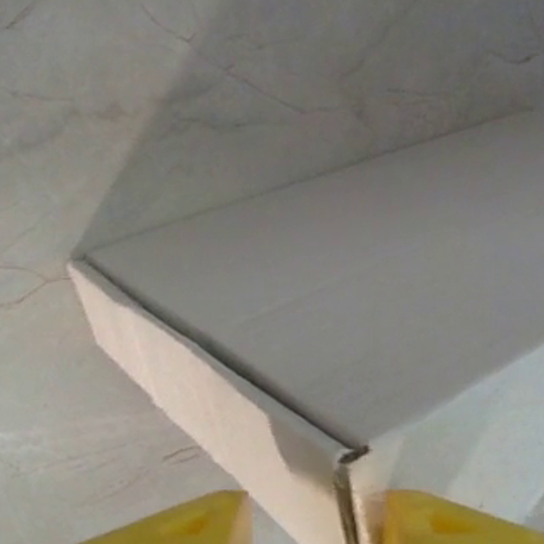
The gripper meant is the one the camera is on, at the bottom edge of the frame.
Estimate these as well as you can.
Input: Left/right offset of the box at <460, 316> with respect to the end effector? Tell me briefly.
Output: That's 26 millimetres right.
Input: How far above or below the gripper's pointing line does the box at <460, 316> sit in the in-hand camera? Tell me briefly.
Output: The box at <460, 316> is 14 millimetres up.
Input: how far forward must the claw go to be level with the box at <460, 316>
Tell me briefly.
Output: About 35 millimetres.
